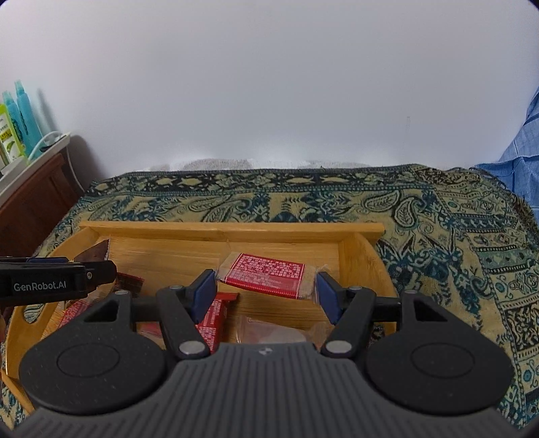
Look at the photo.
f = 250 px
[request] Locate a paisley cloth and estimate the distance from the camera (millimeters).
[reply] (x=455, y=236), 221 mm
